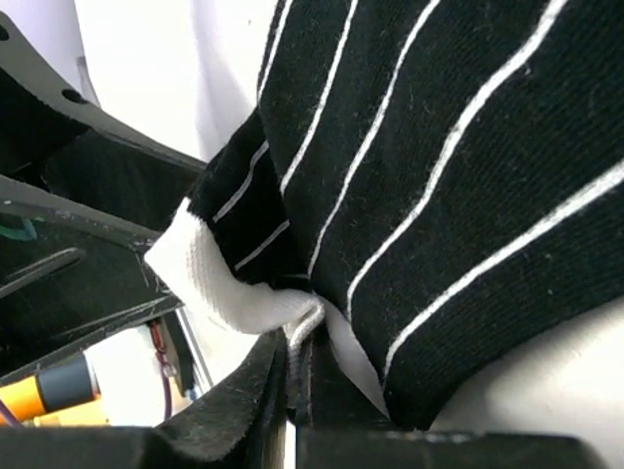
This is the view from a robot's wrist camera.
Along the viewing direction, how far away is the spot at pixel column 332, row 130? ~0.104 m
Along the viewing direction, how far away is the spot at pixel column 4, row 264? ~0.150 m
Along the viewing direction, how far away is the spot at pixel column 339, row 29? ~0.096 m
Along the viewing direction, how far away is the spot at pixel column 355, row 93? ~0.096 m
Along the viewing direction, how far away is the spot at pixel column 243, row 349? ~0.250 m
